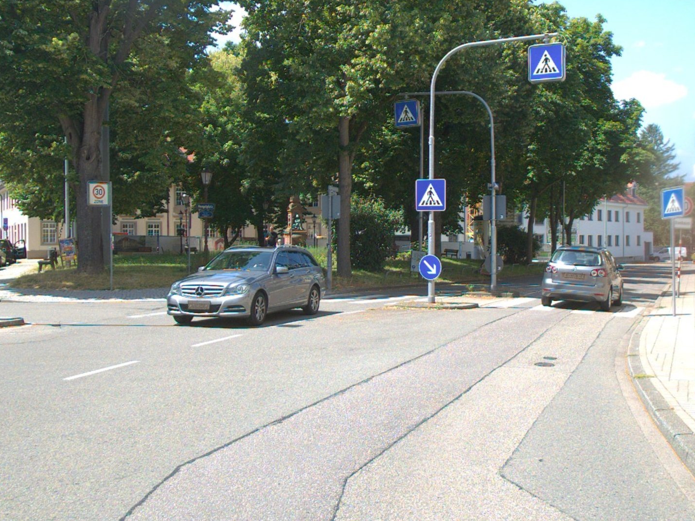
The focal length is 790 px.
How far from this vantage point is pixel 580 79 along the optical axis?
46617 mm

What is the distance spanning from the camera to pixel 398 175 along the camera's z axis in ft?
124

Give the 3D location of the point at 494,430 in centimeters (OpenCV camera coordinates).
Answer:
(125, 138, 673)

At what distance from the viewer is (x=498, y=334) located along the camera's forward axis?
13509mm

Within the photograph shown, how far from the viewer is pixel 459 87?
2713 cm

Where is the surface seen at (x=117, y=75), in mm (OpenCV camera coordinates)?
(-7394, -5670, 25262)

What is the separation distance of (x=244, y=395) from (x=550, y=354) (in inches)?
210

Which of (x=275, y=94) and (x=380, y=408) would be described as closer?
(x=380, y=408)

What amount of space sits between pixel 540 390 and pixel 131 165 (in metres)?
28.7

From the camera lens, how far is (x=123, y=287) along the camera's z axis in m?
23.1

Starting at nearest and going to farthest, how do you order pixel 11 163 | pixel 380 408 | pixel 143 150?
pixel 380 408 → pixel 143 150 → pixel 11 163

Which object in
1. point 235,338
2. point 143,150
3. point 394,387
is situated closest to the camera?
point 394,387

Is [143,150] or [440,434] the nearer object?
[440,434]

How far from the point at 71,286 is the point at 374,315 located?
10.8 metres

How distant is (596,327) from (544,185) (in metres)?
41.7

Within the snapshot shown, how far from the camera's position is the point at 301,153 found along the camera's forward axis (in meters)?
27.9

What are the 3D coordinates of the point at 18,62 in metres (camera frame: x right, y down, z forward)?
(-9.05, -5.21, 21.67)

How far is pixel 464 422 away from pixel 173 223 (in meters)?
70.7

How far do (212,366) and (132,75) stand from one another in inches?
838

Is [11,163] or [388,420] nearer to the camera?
[388,420]

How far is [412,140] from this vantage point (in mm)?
35620

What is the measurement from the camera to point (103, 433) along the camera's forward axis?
20.5 feet

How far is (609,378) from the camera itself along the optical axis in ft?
31.3
